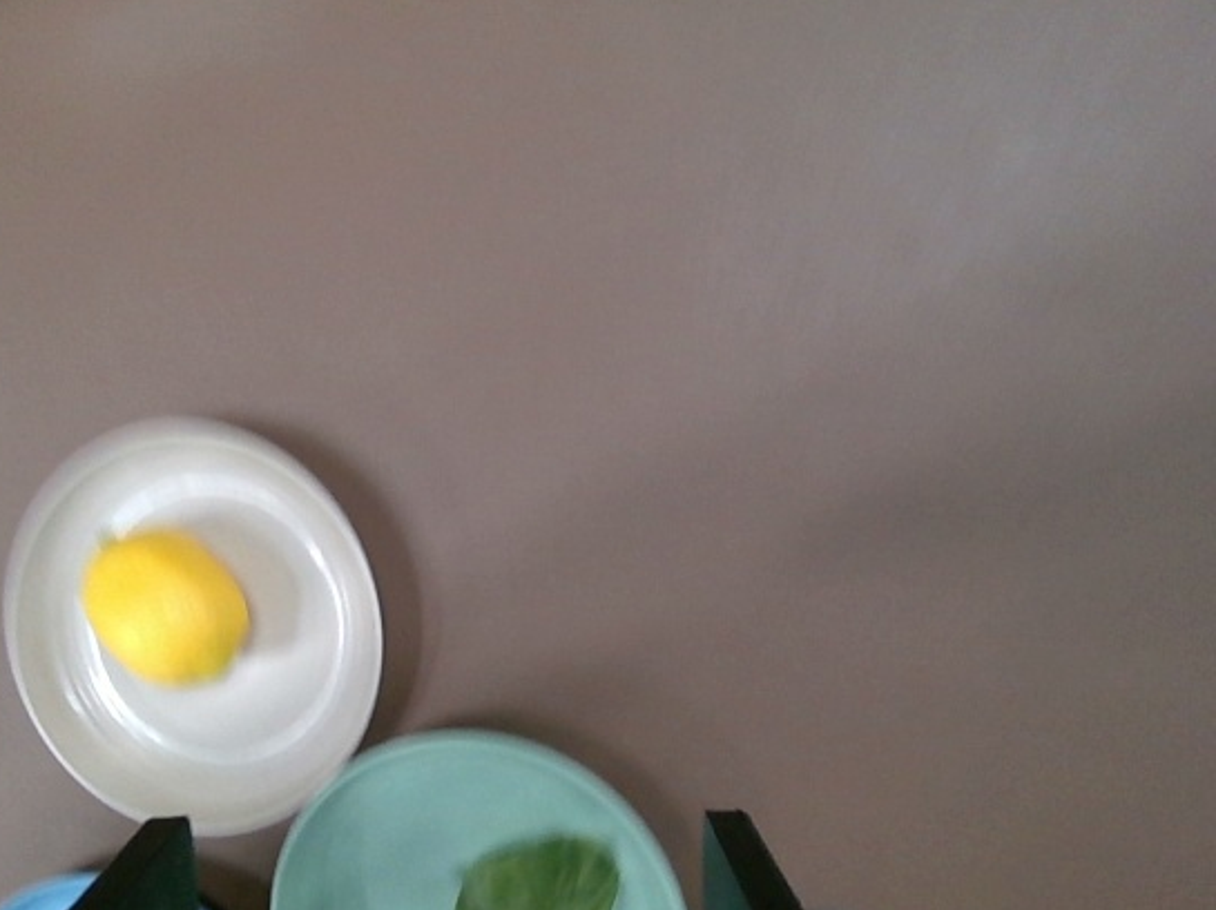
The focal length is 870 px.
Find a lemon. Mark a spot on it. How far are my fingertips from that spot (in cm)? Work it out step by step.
Where the fingertips would meet: at (449, 821), depth ≈ 16.4 cm
Lemon: at (168, 605), depth ≈ 37.8 cm
Forward = object depth − fingertip depth = 37.8 − 16.4 = 21.4 cm
Right of the fingertips ≈ -13.7 cm
Down from the fingertips ≈ -1.7 cm
Distance = √(forward² + right² + down²) = √(21.4² + (-13.7)² + (-1.7)²) = 25.5 cm
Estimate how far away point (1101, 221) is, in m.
0.355
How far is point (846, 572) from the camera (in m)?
0.383
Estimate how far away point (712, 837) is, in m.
0.138
